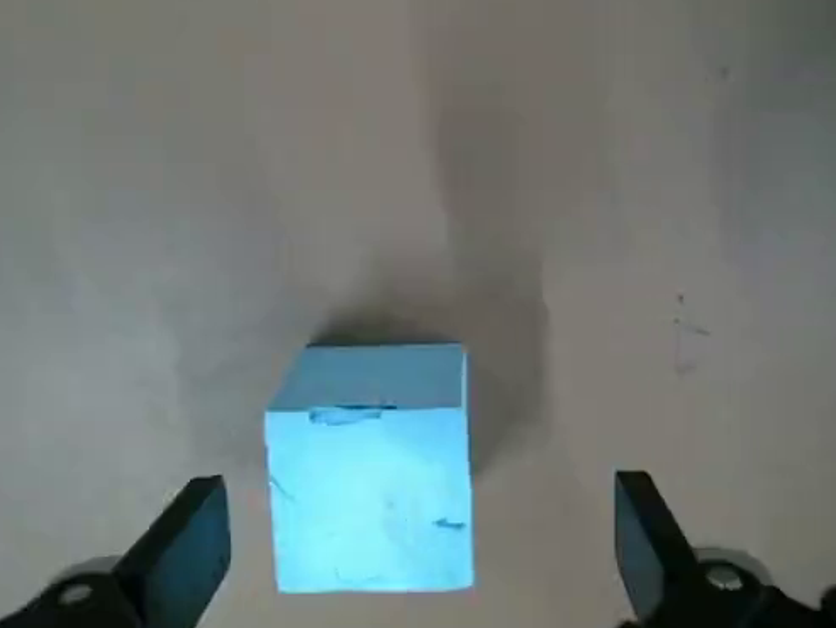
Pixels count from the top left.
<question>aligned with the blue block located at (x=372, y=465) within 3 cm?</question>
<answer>yes</answer>
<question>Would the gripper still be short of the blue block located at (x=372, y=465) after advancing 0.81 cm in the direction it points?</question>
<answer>yes</answer>
